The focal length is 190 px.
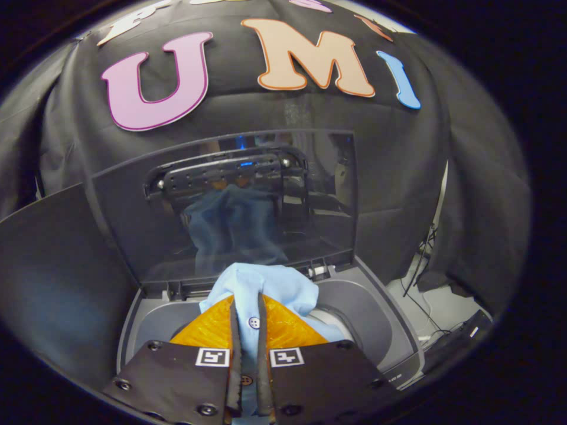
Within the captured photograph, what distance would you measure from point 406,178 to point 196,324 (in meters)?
0.676

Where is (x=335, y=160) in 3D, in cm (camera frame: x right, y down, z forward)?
(6.9, -7.7, 23.7)

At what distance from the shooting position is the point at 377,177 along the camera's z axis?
1.671 ft

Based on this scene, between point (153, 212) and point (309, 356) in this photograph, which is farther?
point (153, 212)

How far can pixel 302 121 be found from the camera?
0.398 meters

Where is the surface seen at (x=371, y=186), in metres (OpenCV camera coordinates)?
(0.257, -0.086, 0.517)

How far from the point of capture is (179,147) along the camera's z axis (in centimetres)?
18.1

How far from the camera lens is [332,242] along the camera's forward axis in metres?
0.279

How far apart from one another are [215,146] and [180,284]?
0.741ft

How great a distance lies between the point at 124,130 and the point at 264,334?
51.8 cm

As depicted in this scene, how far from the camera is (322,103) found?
15.19 inches

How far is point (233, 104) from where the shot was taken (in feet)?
1.134

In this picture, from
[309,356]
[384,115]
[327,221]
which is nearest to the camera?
[309,356]

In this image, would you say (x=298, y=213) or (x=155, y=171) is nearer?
(x=155, y=171)

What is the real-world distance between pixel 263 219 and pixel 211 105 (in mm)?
314

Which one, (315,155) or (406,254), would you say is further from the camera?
(406,254)

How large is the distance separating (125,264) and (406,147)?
76.6 cm

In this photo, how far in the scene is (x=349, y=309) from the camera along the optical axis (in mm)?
247

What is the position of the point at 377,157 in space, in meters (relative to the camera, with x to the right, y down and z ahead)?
(0.271, -0.176, 0.483)

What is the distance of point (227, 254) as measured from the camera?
0.248 m

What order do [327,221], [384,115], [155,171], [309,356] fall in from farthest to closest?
[384,115] > [327,221] > [155,171] > [309,356]

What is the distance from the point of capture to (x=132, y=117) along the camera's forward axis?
29.2 cm

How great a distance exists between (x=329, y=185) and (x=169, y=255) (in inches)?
9.66
